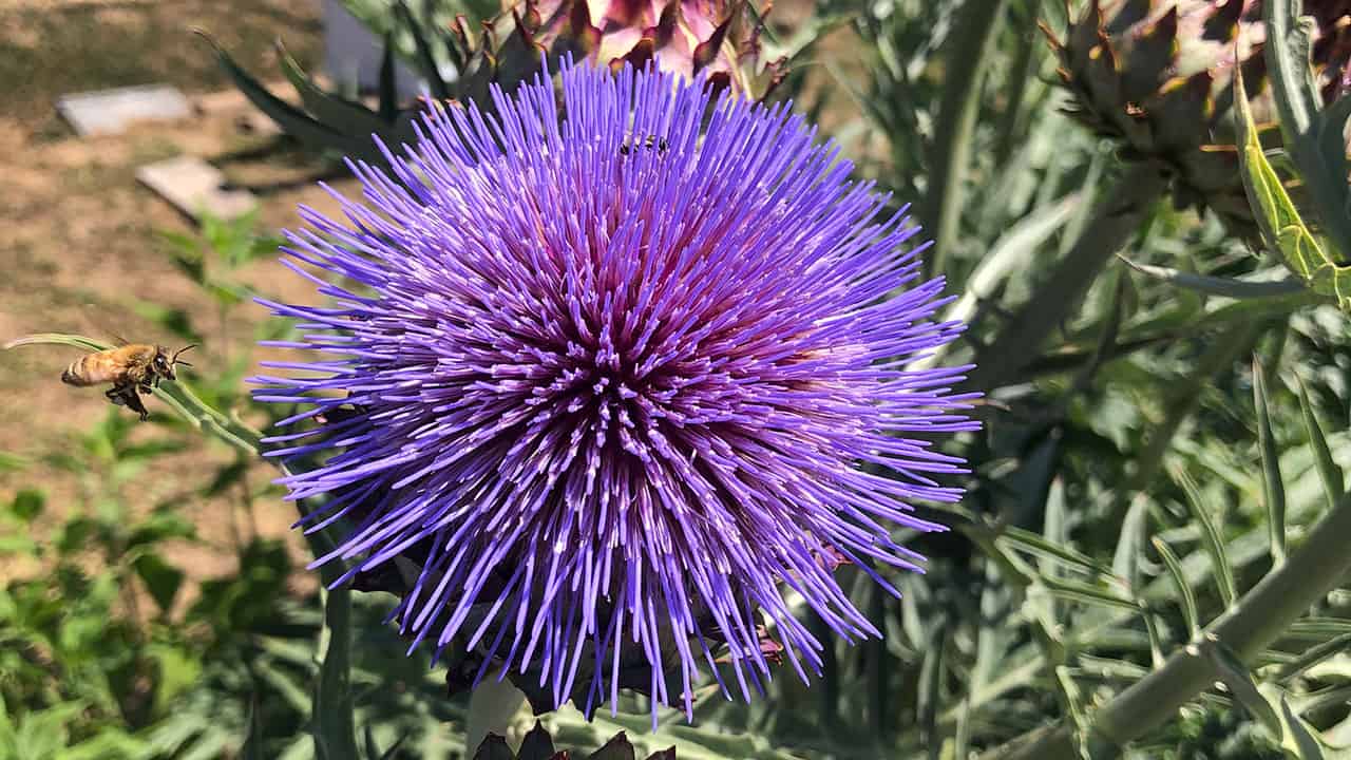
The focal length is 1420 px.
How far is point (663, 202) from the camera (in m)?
0.248
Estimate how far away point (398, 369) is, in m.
0.241
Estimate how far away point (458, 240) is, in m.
0.246
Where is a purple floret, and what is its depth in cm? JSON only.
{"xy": [619, 384], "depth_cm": 24.3}
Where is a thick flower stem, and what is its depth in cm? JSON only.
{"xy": [1069, 278], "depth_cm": 34.1}
